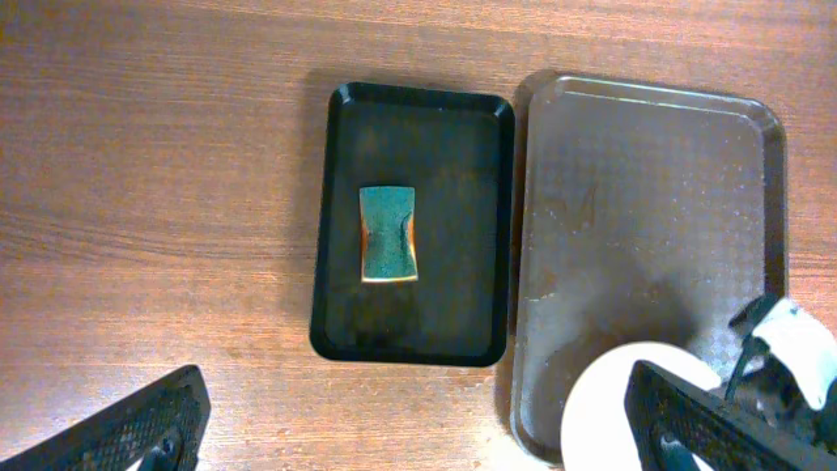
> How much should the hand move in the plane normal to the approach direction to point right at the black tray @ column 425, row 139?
It's 0.5 cm right and 3.7 cm down.
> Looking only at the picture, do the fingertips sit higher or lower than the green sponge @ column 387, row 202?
In the picture, the fingertips appear lower than the green sponge @ column 387, row 202.
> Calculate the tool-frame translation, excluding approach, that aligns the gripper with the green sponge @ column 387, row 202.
You'd move 3.3 cm left and 8.4 cm down.
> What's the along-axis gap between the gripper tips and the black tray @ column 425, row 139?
Approximately 39.0 cm.
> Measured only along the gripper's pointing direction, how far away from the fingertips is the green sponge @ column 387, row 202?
Approximately 32.5 cm.
